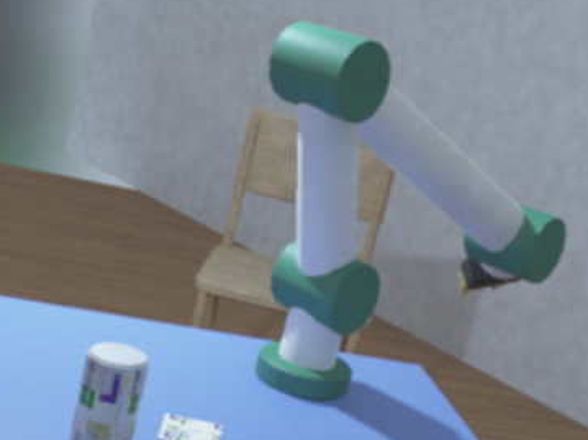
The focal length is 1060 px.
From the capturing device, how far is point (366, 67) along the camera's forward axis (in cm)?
131.3

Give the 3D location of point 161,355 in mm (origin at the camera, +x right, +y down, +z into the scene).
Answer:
(-186, 191, 1489)

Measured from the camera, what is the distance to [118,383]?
109.3cm

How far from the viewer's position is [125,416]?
1108 millimetres

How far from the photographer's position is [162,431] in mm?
1151

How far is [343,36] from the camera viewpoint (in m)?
1.31

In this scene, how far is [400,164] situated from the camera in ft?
4.67

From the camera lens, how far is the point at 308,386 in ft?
4.76

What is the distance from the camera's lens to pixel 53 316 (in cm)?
154.2

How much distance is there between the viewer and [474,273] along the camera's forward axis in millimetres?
1694
